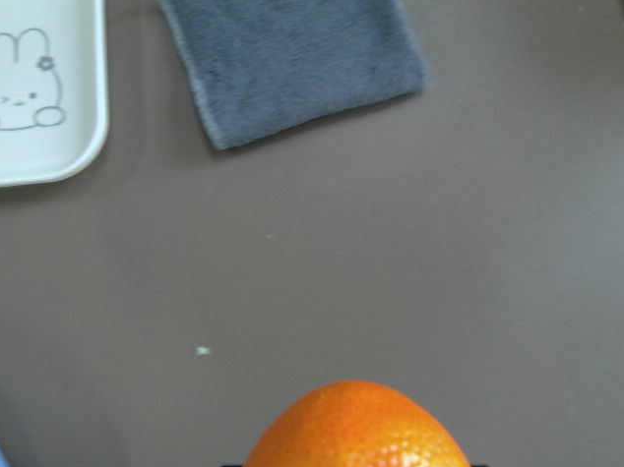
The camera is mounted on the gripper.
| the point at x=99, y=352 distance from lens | 24.6 centimeters |
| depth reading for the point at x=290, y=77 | 25.4 centimeters |
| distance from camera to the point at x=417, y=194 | 24.4 centimeters |
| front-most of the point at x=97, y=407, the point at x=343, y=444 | the point at x=343, y=444 |
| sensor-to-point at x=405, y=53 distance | 24.3 centimeters |
